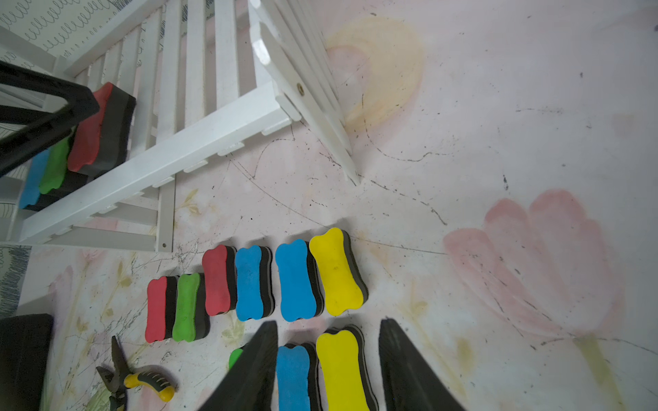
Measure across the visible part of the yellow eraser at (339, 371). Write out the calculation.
Physical span ≈ 3.7 cm
Edges: (323, 375), (365, 367)
Span in the image = sqrt((365 - 323)^2 + (375 - 367)^2) = 43 px
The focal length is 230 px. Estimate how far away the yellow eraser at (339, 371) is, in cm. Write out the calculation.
Depth = focal length * physical span / span in the image = 230 * 3.7 / 43 = 19.8 cm
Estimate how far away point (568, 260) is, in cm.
17.0
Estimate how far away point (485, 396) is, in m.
0.170
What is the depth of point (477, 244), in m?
0.194
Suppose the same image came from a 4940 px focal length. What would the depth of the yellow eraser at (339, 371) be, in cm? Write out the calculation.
Depth = focal length * physical span / span in the image = 4940 * 3.7 / 43 = 425.1 cm
